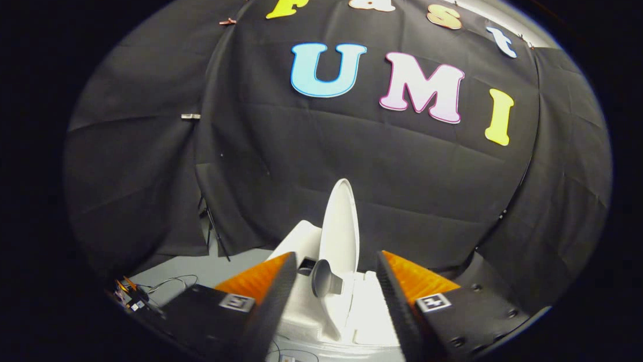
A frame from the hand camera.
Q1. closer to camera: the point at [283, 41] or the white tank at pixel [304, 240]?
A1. the white tank at pixel [304, 240]

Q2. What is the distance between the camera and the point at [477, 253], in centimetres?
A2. about 82.9 cm

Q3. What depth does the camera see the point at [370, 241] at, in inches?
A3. about 35.4 in

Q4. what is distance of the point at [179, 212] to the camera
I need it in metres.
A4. about 0.813 m

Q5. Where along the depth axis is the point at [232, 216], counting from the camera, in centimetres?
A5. about 98.0 cm

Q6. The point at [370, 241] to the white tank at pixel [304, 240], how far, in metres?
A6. about 0.513 m

